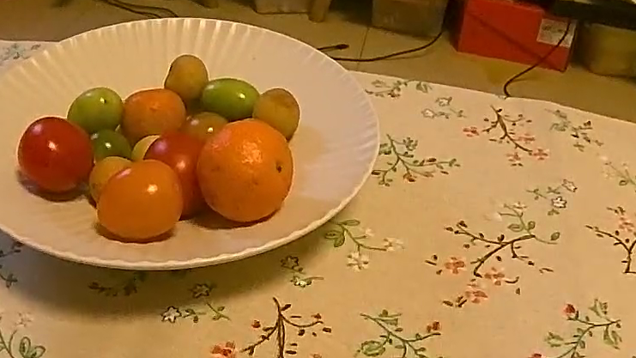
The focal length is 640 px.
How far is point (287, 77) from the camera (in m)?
0.352
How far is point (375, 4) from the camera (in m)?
1.158
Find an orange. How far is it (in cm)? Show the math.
Pixel: (244, 162)
Opposite edges: (230, 123), (261, 218)
Span in the image = √((261 - 230)² + (218 - 123)²) = 100 px
Real span ≈ 4.2 cm
Distance = focal length · real span / span in the image = 640 · 4.2 / 100 = 26.9 cm
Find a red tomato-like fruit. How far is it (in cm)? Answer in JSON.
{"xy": [52, 151], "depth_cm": 26.6}
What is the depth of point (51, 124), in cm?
27.0
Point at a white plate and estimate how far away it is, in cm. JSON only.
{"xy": [124, 57], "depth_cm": 35.8}
